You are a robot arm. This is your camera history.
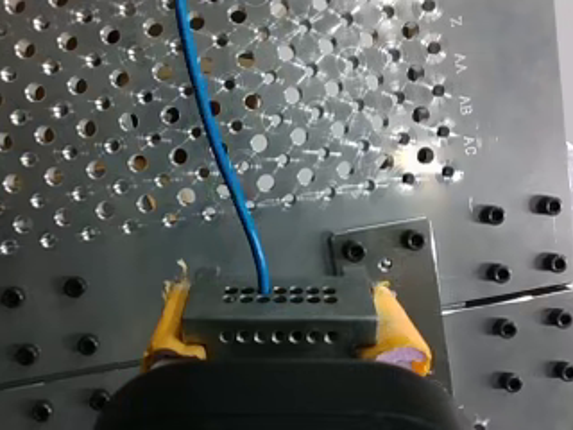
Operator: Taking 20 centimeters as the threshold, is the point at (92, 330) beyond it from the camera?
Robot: Yes
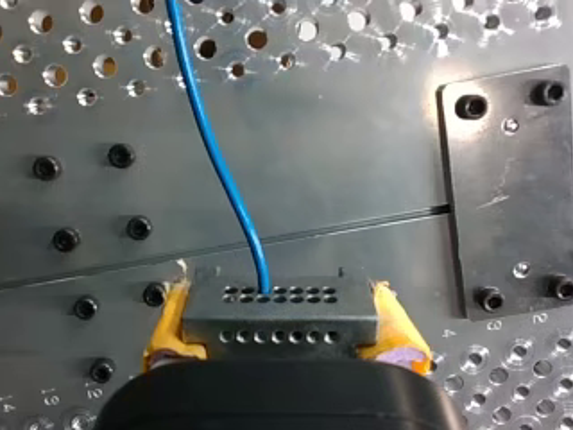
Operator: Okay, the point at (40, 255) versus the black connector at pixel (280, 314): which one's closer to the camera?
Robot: The black connector at pixel (280, 314)
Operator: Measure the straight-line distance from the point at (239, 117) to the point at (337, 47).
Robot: 4.7 centimeters
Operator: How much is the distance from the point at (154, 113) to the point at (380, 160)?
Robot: 9.3 centimeters
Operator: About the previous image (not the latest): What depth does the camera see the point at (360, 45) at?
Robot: 26.2 centimeters
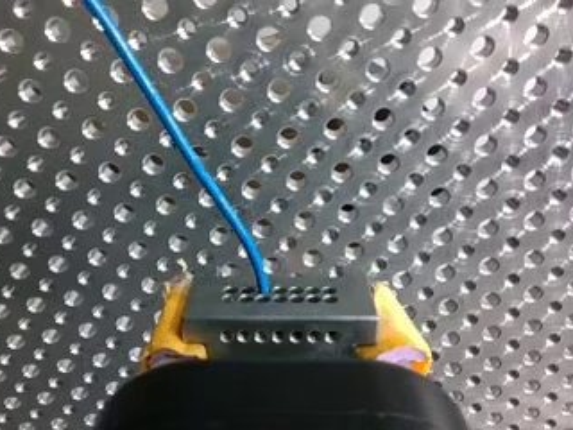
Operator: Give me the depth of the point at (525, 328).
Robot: 27.5 centimeters
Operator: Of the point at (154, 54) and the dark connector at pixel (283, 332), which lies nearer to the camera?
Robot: The dark connector at pixel (283, 332)
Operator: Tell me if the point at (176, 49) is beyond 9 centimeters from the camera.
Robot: Yes
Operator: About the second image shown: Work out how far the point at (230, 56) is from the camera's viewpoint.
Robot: 21.2 centimeters
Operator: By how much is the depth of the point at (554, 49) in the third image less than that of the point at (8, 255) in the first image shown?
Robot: 4.7 centimeters
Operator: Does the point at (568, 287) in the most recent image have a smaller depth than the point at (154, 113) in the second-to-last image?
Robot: No
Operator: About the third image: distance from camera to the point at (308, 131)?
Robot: 22.9 centimeters
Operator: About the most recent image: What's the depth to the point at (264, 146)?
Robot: 23.1 centimeters
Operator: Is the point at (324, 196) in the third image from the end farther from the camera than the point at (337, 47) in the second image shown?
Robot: Yes
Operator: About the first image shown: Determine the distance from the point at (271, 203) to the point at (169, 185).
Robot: 5.1 centimeters
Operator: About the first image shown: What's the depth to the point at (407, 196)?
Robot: 27.4 centimeters
